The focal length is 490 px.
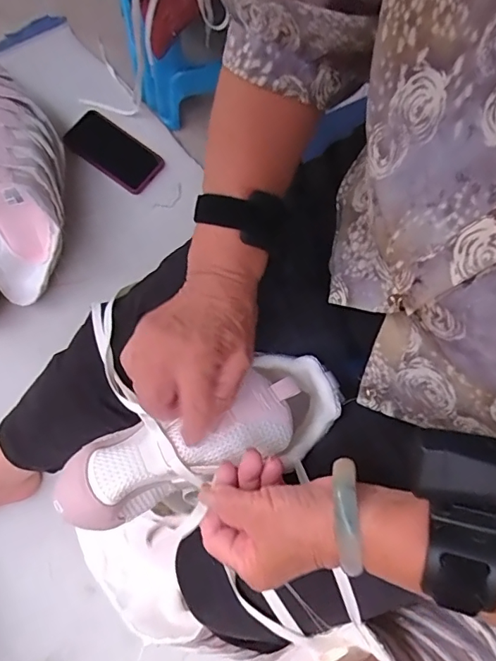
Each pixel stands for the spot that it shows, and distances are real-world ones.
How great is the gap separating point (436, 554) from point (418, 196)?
0.18 meters

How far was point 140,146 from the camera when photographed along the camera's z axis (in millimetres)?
839

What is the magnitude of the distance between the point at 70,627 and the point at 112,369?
468 millimetres

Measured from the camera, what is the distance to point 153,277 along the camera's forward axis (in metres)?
0.45

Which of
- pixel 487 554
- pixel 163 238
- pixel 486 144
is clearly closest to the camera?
pixel 486 144

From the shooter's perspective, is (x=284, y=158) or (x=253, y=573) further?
(x=284, y=158)

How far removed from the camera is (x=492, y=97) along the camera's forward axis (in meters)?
0.22

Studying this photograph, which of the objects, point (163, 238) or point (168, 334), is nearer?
point (168, 334)

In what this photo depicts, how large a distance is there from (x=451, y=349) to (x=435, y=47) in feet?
0.48

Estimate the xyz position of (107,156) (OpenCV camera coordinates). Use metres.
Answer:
(-0.239, -0.294, 0.816)

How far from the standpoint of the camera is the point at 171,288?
1.416 ft

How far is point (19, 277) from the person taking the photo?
0.72m

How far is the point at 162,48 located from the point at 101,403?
0.50 m

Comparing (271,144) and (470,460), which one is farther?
(271,144)

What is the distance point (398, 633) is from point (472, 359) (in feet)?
0.98

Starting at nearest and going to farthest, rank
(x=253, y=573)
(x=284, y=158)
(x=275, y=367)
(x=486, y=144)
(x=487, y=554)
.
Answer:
(x=486, y=144) < (x=487, y=554) < (x=253, y=573) < (x=284, y=158) < (x=275, y=367)

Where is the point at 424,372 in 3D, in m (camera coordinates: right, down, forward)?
(0.116, 0.028, 0.327)

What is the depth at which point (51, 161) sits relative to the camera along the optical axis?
712 millimetres

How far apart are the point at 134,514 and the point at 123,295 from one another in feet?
0.65

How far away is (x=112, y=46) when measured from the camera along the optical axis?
886 mm

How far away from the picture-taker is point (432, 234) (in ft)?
0.80

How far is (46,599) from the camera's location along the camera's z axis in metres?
0.65

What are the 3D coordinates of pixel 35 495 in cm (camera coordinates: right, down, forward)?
(-31.0, 24.1, 68.5)
